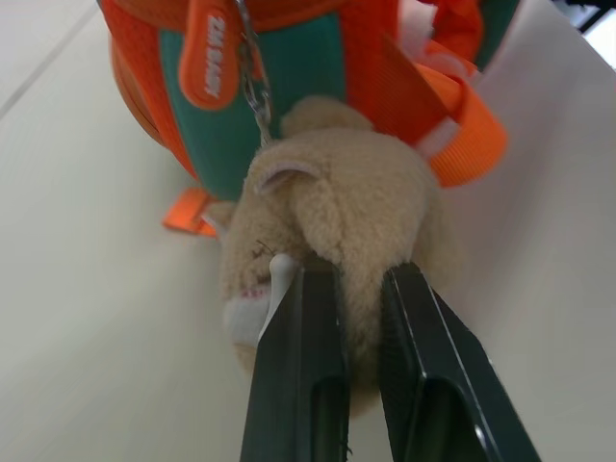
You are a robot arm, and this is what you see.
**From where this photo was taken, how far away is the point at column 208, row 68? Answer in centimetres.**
The range from the camera to the point at column 208, row 68 is 8.5 centimetres.

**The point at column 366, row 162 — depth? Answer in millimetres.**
From the viewpoint of this photo, the point at column 366, row 162 is 89 millimetres away.

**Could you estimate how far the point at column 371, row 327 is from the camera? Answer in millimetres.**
From where the picture was taken, the point at column 371, row 327 is about 75 millimetres away.

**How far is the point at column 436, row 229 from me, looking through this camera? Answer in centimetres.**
The distance from the camera to the point at column 436, row 229 is 9.9 centimetres.

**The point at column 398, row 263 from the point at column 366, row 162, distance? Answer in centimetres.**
The direct distance between the point at column 398, row 263 and the point at column 366, row 162 works out to 2.6 centimetres.

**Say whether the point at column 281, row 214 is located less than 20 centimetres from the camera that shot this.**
yep

